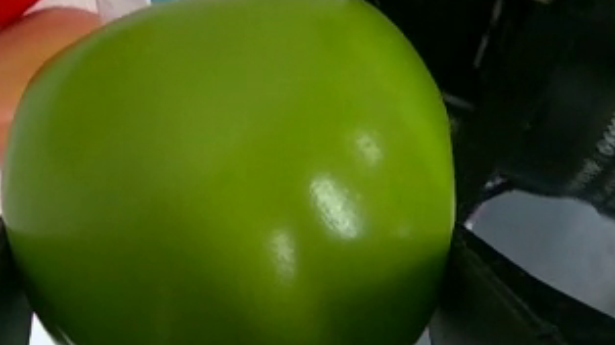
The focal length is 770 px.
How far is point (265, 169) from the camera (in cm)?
10.5
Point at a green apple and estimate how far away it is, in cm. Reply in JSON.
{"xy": [232, 181], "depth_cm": 10.5}
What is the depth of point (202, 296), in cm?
10.6
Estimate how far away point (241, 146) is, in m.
0.105
